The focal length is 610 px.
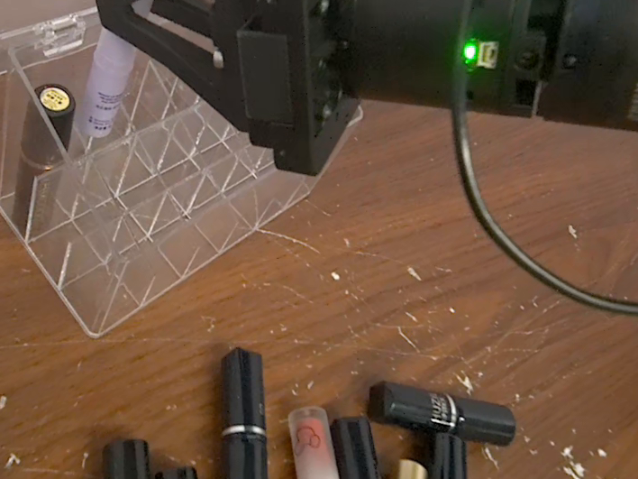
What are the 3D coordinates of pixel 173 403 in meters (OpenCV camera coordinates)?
(-0.070, 0.073, 0.287)

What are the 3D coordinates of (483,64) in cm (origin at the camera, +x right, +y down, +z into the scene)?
(4.1, -4.3, 17.1)

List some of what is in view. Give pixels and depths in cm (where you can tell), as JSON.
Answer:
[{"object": "white tube", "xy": [104, 89], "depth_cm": 26.3}, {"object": "black tube", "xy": [45, 136]}, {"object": "clear organizer", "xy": [161, 239]}]

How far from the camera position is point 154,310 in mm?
307

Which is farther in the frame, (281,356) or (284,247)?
(284,247)

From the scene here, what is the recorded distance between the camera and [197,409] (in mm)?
292

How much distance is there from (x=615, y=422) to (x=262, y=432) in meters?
0.243

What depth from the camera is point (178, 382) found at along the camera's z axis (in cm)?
29.4

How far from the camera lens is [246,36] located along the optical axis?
16.6cm

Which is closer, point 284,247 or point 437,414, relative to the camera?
point 437,414

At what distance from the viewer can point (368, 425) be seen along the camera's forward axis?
311 millimetres

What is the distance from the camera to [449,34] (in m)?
0.169

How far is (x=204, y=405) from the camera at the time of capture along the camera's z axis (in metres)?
0.294

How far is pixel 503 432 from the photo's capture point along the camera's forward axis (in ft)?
1.148

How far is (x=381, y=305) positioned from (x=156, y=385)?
14.9 centimetres

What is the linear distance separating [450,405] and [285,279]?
0.102 metres

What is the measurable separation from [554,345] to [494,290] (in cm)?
4.6

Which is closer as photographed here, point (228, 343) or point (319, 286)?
point (228, 343)
